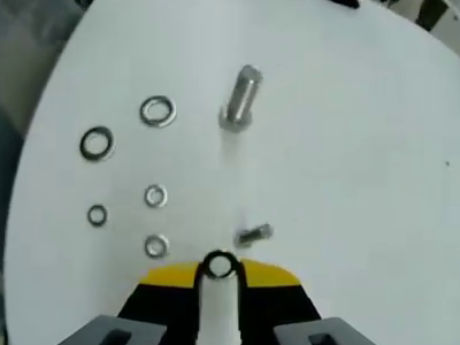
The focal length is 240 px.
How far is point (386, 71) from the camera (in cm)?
31.8
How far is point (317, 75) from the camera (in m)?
0.28
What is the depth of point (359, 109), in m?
0.27
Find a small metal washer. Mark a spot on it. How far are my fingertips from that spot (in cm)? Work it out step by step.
Where the fingertips would meet: at (219, 265), depth ≈ 12.5 cm
Small metal washer: at (159, 99), depth ≈ 23.7 cm
Forward = object depth − fingertip depth = 23.7 − 12.5 = 11.2 cm
Right of the fingertips ≈ -5.7 cm
Down from the fingertips ≈ -11.7 cm
Total distance = √(forward² + right² + down²) = √(11.2² + (-5.7)² + (-11.7)²) = 17.2 cm
